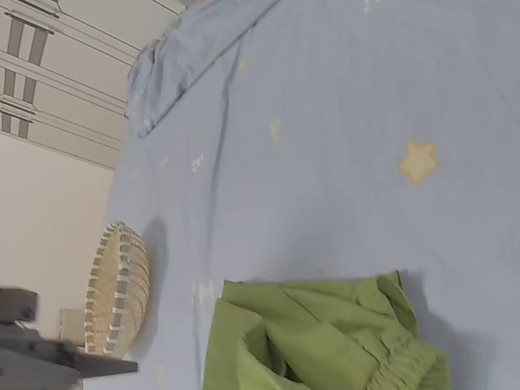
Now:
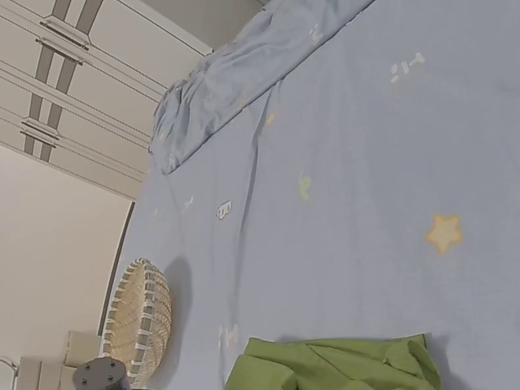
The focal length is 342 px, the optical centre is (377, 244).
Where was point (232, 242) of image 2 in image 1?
[205, 194]
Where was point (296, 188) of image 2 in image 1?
[266, 131]
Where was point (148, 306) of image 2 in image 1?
[123, 268]
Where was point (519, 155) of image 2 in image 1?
[499, 73]
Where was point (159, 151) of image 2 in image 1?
[134, 114]
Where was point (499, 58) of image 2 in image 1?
out of view
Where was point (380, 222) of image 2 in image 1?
[351, 156]
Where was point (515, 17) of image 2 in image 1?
out of view
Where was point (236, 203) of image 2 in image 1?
[208, 154]
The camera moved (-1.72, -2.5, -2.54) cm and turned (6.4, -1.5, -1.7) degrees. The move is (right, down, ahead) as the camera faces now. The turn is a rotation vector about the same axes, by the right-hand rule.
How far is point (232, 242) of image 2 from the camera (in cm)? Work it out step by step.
Same point in image 1: (205, 194)
Lens distortion: too large to triangulate
Depth ≈ 52.6 cm
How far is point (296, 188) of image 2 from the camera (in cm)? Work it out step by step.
Same point in image 1: (266, 131)
Lens distortion: too large to triangulate
Depth ≈ 45.9 cm
